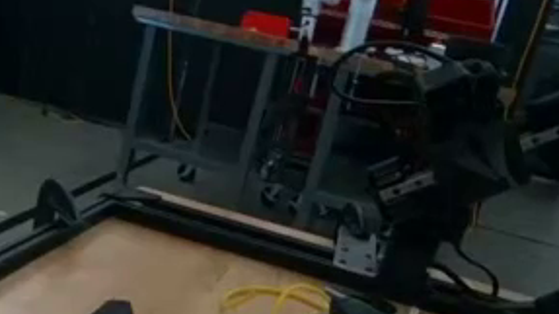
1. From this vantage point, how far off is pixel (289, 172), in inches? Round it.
135
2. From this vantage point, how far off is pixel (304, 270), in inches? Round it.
29
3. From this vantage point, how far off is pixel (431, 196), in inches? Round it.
24
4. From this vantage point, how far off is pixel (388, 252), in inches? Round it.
29
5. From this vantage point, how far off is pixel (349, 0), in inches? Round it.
108
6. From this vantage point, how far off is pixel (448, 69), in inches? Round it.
24
